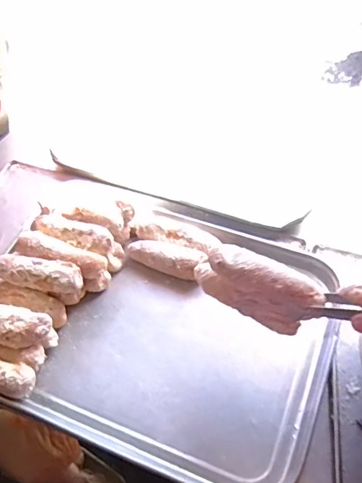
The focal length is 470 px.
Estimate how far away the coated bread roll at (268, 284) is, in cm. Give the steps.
Edge pixels: (207, 258), (312, 315)
Physical size ≈ 10.8 cm
Apparent size = √((312 − 207)² + (315 − 258)²) = 119 px
Depth = focal length × physical size ÷ apparent size = 470 × 10.8 ÷ 119 = 42.7 cm
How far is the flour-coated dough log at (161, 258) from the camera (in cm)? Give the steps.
Edge pixels: (126, 246), (195, 266)
Physical size ≈ 9.0 cm
Apparent size = √((195 − 126)² + (266 − 246)²) = 72 px
Depth = focal length × physical size ÷ apparent size = 470 × 9.0 ÷ 72 = 58.8 cm
